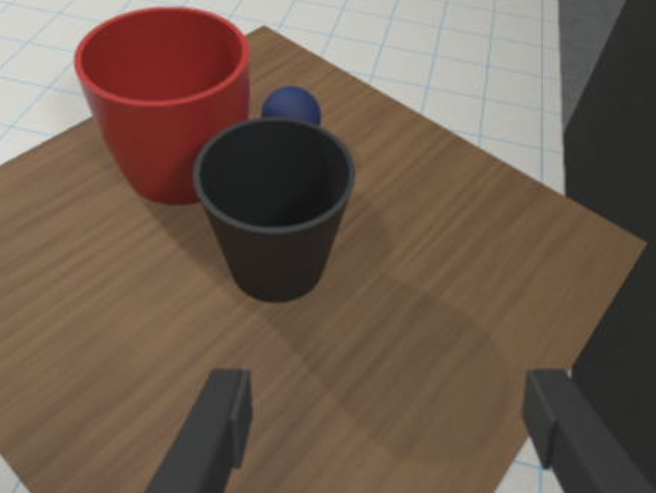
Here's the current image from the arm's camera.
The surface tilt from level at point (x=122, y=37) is 88°.
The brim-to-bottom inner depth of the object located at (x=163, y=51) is 8.7 cm.
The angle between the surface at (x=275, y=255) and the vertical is 9°.
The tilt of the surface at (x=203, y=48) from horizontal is 87°.
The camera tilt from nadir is 37°.
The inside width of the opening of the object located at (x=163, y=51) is 9.2 cm.
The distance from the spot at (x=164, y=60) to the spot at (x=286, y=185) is 13.0 cm.
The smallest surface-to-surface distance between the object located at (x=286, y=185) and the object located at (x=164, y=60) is 1.8 cm.
